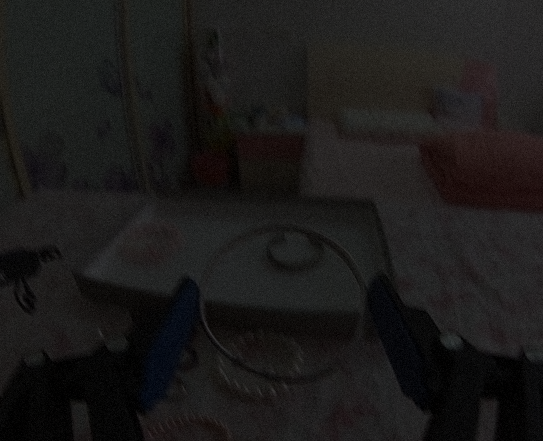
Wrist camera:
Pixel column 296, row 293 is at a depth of 0.3 m.
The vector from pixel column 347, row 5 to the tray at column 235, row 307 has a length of 2.2 m.
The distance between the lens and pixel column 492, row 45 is 1.6 m.
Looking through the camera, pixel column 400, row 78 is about 1.9 m away.
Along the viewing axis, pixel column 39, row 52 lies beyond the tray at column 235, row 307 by 0.5 m.
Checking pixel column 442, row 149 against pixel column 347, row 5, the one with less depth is pixel column 442, row 149.
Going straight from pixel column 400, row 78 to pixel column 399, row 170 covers 1.0 m.
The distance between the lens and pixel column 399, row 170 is 1.3 m.
